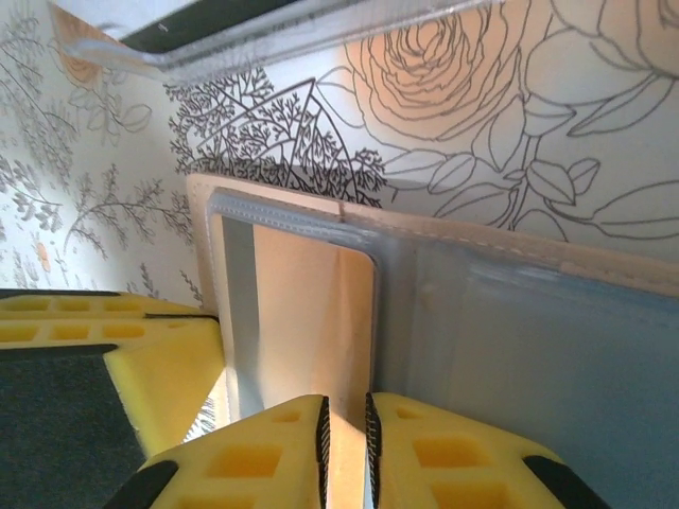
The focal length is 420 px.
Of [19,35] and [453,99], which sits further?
[19,35]

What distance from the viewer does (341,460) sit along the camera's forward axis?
100 mm

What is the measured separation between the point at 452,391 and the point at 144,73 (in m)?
0.13

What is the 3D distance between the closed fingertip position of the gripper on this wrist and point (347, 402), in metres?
0.002

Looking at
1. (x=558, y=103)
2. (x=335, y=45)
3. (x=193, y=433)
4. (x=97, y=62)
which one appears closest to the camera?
(x=558, y=103)

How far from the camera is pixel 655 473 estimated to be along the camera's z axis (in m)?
0.06

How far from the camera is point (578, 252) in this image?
0.220 ft

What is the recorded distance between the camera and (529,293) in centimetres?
6.7

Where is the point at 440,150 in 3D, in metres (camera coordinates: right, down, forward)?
(0.019, -0.020, 0.079)

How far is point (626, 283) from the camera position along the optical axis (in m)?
0.06

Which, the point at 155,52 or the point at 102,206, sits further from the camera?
the point at 102,206

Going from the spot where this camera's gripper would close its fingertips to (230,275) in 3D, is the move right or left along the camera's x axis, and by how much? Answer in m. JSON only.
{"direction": "left", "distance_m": 0.032}

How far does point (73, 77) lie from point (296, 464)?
0.18 metres

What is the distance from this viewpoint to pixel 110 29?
0.320ft

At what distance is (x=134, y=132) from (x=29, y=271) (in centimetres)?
18.2

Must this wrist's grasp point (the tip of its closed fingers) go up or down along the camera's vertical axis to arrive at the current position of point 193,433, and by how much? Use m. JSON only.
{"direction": "down", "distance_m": 0.039}

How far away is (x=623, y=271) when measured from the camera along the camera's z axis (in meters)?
0.06

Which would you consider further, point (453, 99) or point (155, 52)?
point (155, 52)

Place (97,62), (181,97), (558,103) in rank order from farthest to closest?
1. (97,62)
2. (181,97)
3. (558,103)

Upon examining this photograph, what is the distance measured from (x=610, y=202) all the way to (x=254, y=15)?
7.4 cm

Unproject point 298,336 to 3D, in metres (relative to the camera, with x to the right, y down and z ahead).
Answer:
(-0.011, 0.020, 0.100)

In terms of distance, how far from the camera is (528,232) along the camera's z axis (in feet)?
0.24

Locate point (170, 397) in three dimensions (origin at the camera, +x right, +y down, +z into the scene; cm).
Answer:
(-4.4, 3.6, 10.5)

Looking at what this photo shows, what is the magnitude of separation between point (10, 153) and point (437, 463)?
0.28 meters

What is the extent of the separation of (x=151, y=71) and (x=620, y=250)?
137 millimetres

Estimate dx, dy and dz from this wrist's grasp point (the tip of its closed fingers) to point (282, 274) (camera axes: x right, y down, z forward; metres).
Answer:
(-0.015, -0.031, 0.006)

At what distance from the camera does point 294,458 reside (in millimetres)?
63
